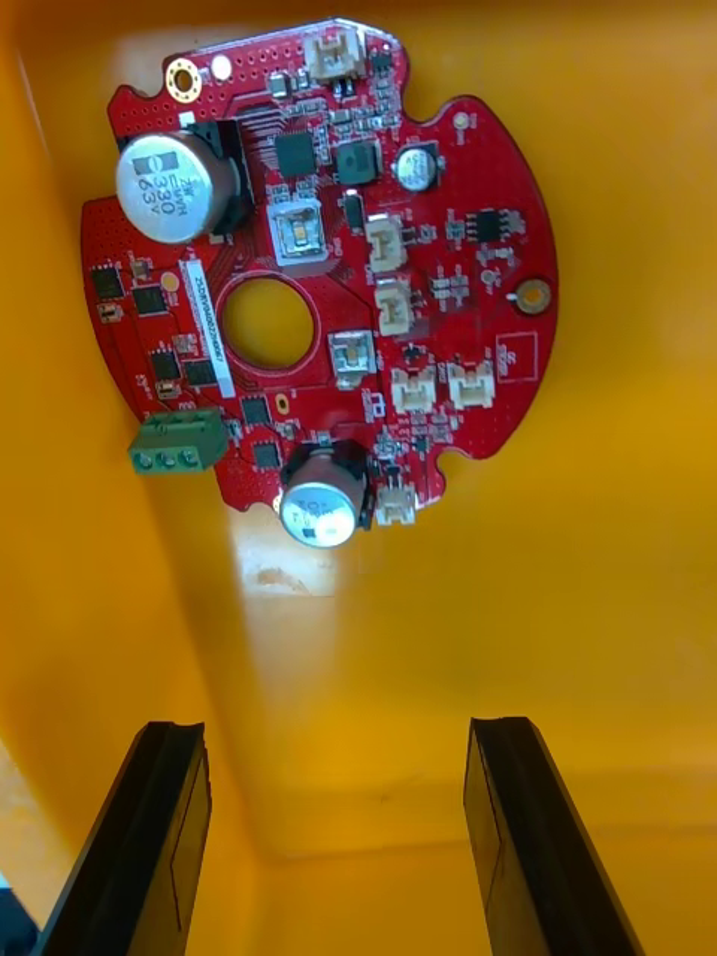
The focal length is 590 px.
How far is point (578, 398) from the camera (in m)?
0.128
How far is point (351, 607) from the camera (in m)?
0.161
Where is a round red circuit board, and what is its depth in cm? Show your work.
Position in the image: (320, 284)
Edge pixels: (268, 34), (374, 519)
Apparent size = sqrt((374 - 268)^2 + (519 - 34)^2) = 496 px
Real size: about 9.0 cm
Depth = focal length * real size / apparent size = 590 * 9.0 / 496 = 10.7 cm
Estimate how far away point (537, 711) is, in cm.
18.3
